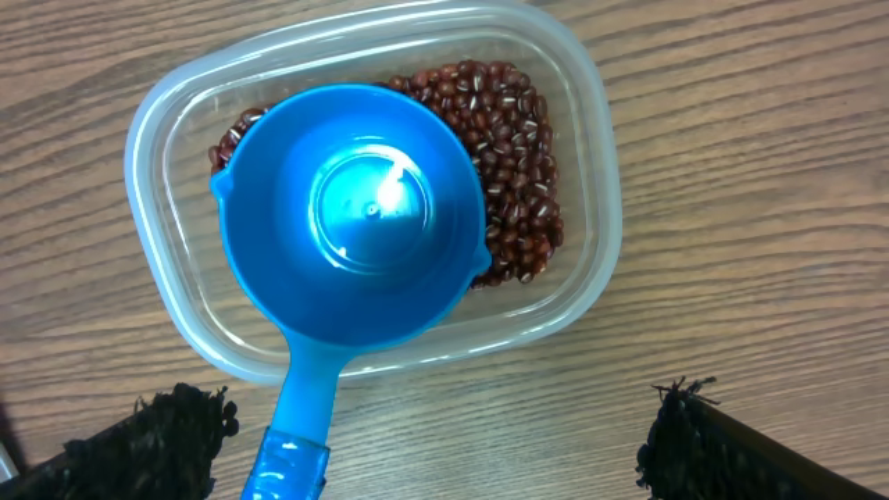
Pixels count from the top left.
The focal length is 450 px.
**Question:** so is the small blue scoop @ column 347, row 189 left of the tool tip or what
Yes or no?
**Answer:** Yes

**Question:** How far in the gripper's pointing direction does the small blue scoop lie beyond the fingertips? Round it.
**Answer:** 0.10 meters

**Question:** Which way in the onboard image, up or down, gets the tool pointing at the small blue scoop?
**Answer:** Up

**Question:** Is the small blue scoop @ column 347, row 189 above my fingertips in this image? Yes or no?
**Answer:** Yes

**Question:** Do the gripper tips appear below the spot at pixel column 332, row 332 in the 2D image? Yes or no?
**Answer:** Yes

